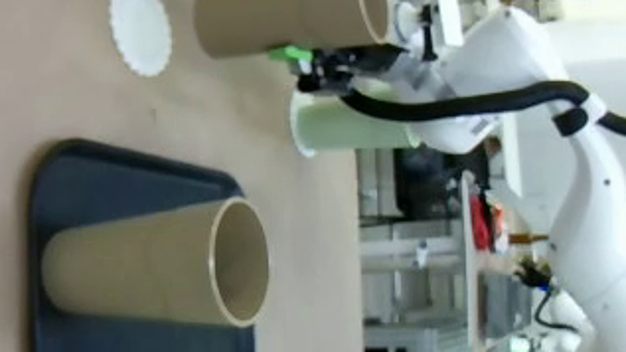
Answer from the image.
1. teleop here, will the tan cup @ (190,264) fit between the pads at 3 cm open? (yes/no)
No
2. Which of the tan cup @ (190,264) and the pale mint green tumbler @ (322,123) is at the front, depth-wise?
tan cup
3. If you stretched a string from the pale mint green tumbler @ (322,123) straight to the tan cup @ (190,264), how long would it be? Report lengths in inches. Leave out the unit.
21.3
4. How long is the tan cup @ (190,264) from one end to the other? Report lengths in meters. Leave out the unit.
0.169
